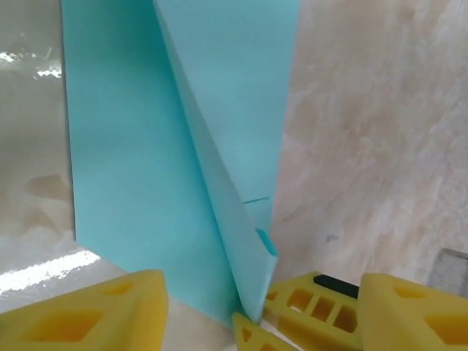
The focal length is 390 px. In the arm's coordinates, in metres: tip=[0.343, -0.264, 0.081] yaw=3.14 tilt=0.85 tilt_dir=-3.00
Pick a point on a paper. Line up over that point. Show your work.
Paper: pixel (178, 71)
Going straight down, the gripper lands at: (123, 204)
Gap right in the image ≈ 0.024 m
Gap up in the image ≈ 0.043 m
Image right, in the arm's axes = (cos(yaw), sin(yaw)) = (cos(3.14), sin(3.14)) = (-1.000, 0.002)
Image up, in the arm's axes = (-sin(yaw), cos(yaw)) = (-0.002, -1.000)
Move = gap right × image right + gap up × image up = 0.024 × (-1.000, 0.002) + 0.043 × (-0.002, -1.000) = (-0.024, -0.043) m
New position = tip + move = (0.343, -0.264) + (-0.024, -0.043) = (0.319, -0.307) m
Distance to move = √((-0.024)² + (-0.043)²) = 0.049 m
Already lined up (within 0.02 m)? 0.049 ≥ 0.02, so no
